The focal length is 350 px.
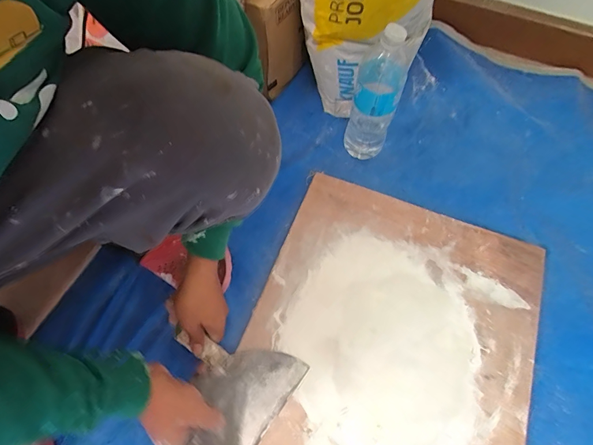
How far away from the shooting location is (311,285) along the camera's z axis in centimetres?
57.4

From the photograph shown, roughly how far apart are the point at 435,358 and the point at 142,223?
1.498ft

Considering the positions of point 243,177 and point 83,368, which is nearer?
point 243,177

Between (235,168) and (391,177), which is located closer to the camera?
(235,168)

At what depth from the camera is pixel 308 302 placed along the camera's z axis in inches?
22.07

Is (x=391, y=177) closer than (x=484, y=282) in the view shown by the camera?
No

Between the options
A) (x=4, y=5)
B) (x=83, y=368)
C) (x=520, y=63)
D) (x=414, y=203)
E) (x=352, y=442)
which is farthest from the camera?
(x=520, y=63)

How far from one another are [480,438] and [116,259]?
2.068 ft

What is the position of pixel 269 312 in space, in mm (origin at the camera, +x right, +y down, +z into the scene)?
(-44, 144, 551)

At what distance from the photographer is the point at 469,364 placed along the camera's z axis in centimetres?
51.9

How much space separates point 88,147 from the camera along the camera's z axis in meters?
0.232

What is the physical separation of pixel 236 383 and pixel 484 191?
54.2cm

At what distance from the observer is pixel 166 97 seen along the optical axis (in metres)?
0.219

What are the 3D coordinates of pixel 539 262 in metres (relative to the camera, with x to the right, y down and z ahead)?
(0.416, 0.069, 0.593)

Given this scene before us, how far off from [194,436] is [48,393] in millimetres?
192

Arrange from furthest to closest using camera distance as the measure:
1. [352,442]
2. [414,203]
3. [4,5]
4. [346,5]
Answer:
[414,203] > [346,5] > [352,442] > [4,5]

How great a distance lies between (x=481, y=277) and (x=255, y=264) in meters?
0.382

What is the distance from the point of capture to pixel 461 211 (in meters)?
0.628

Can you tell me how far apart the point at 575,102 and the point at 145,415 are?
39.59 inches

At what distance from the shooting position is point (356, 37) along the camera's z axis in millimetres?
595

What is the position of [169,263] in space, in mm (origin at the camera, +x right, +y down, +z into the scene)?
(-206, 66, 559)

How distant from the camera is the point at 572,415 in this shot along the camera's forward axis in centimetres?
50.1

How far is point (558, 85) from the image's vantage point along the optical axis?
0.758 m
